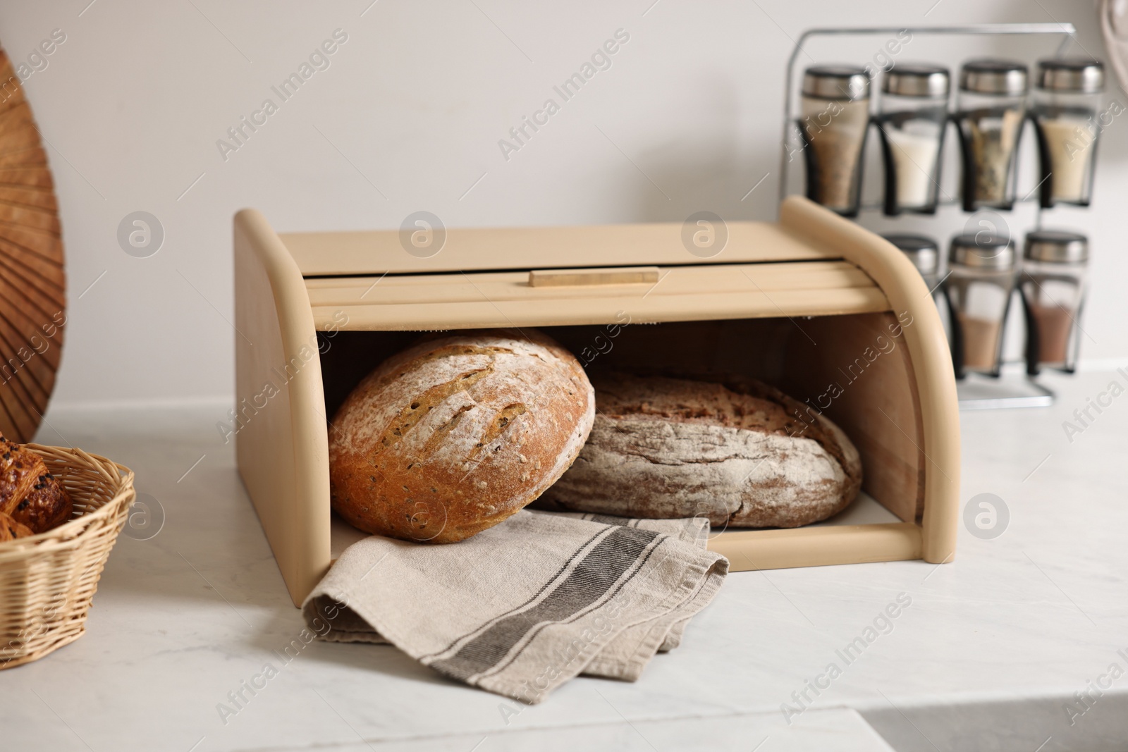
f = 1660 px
The glass spice jar located at (x=990, y=130) has a width of 1.8 inches.
The true length of the roll-top lid of bread box located at (x=550, y=244), not its pixel size, is 13.0 inches.
The linen kitchen towel located at (x=526, y=598) and the metal spice jar lid located at (x=994, y=77) are 21.6 inches apart.
The camera is separated from the metal spice jar lid located at (x=994, y=77) by 45.9 inches.
In camera coordinates, the roll-top lid of bread box located at (x=550, y=244) has a depth of 39.4 inches.
The actual length of the glass spice jar located at (x=990, y=130) is close to 4.2 inches.
Along its longest axis, the wooden bread box located at (x=610, y=315) measures 15.9 inches.
